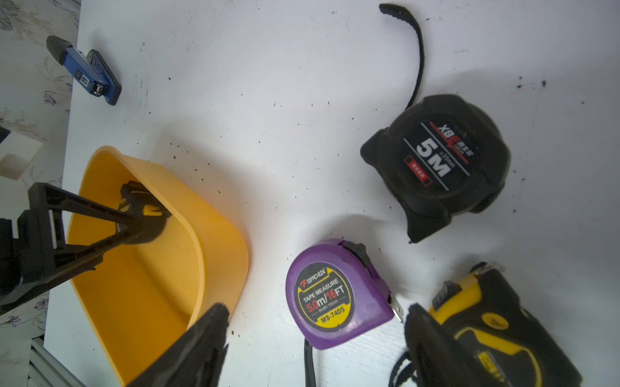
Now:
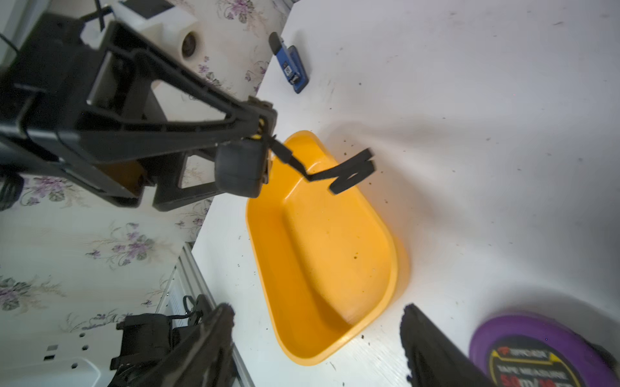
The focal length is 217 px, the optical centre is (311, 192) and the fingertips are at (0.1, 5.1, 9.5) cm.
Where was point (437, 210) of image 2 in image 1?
[256, 183]
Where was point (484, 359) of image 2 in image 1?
[294, 298]
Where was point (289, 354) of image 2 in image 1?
out of view
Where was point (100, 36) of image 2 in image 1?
out of view
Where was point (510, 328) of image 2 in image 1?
[303, 262]
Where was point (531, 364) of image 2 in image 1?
[319, 284]
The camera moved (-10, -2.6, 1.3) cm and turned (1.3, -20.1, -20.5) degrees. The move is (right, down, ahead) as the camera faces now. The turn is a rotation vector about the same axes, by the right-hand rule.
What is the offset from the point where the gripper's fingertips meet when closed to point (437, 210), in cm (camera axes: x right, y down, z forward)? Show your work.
Match in image 1: (256, 183)
Lens distortion: small
Without the rotation = (256, 183) rotated by (-1.3, 20.1, 20.5) degrees = (337, 183)
Disparity in x = 337 - 437 = -100 px
Pixels from centre = 337 - 311 = 26 px
Depth = (focal length * move right - pixels from centre * move ahead) / disparity = (217 * (-10) - 26 * 1.3) / (-100) = (-2170 - 33.8) / (-100) = -2203.8 / (-100) = 22.0 cm
Right of the camera = (x - centre x) * depth / focal length = (437 - 311) * 22.0 / 217 = 12.8 cm
Down from the camera = (y - centre y) * depth / focal length = (210 - 192) * 22.0 / 217 = 1.8 cm
From the fingertips = (right, down, depth) - fingertips = (12.8, 1.8, 22.0) - (0.1, 5.1, 9.5) = (12.7, -3.3, 12.5) cm
Between the fingers? no
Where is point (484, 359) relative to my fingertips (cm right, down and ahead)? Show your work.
Match in image 1: (294, 298)
Lens distortion: small
Without the rotation = (294, 298) rotated by (-1.3, 20.1, 20.5) degrees = (332, 305)
Disparity in x = 332 - 484 = -152 px
Pixels from centre = 332 - 311 = 21 px
Depth = (focal length * move right - pixels from centre * move ahead) / disparity = (217 * (-10) - 21 * 1.3) / (-152) = (-2170 - 27.3) / (-152) = -2197.3 / (-152) = 14.5 cm
Right of the camera ~ 11.6 cm
Down from the camera ~ 10.5 cm
From the fingertips = (right, down, depth) - fingertips = (11.6, 10.5, 14.5) - (0.1, 5.1, 9.5) = (11.5, 5.4, 5.0) cm
Between the fingers? no
